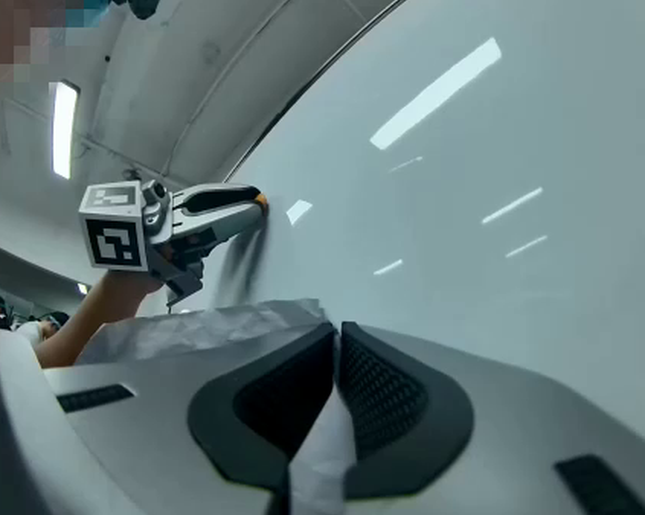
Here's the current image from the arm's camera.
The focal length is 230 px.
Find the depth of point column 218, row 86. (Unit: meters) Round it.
The distance between the lens and point column 218, row 86 is 1.31 meters.
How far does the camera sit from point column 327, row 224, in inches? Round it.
The z-distance from the camera to point column 327, row 224 is 7 inches.
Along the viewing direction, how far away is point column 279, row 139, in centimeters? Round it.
Seen from the camera, point column 279, row 139 lies at a depth of 32 centimeters.
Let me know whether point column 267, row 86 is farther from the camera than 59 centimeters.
yes
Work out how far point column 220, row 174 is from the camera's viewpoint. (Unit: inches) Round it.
The range from the camera to point column 220, row 174 is 77 inches.
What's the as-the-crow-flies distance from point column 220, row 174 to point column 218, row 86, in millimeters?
A string stretched from point column 220, row 174 to point column 218, row 86 would measure 809 millimeters.
